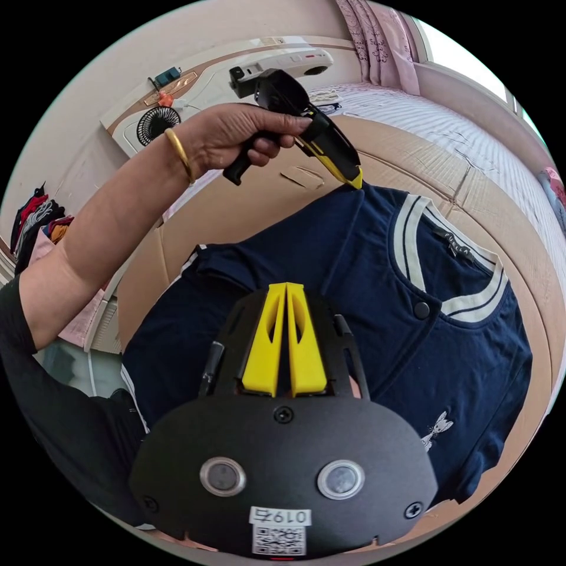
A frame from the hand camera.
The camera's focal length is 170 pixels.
Give me the range from the camera to pixel (338, 207). Answer in cm.
About 34.1 centimetres

How far is pixel (186, 311) away from pixel (319, 216)? Answer in cm.
About 39.2 centimetres

Depth check: is pixel (167, 293) in front of pixel (260, 274) from the camera's point of view? Write 1 for yes and 0 for no.
0

Checking: how far is pixel (405, 387) from my camera right now? Answer in cm.
About 19.1 centimetres

Is pixel (388, 230) in excess of 10 centimetres from the lens? Write 1 for yes and 0 for no.
1

Compute the norm of the vector from pixel (338, 207) to pixel (405, 387). Answer in cm.
About 37.6 centimetres

Where along the depth axis is pixel (319, 216), counting from the camera? Answer in cm.
About 34.5 centimetres

